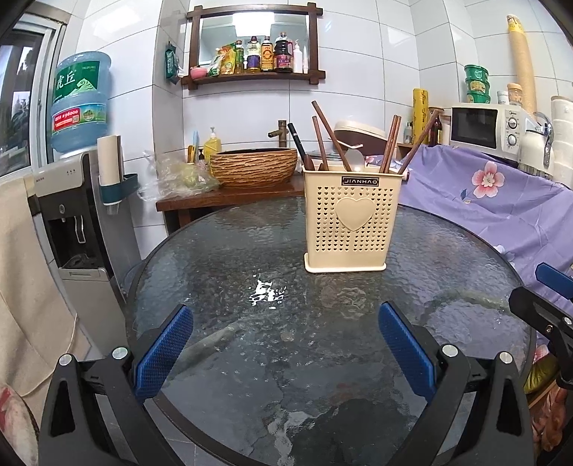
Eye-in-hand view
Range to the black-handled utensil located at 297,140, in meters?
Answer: 0.333m
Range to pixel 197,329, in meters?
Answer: 0.240m
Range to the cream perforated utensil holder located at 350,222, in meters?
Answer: 0.310m
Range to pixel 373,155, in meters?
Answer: 1.033m
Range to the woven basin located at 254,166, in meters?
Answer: 0.815m
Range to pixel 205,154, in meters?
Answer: 1.089m
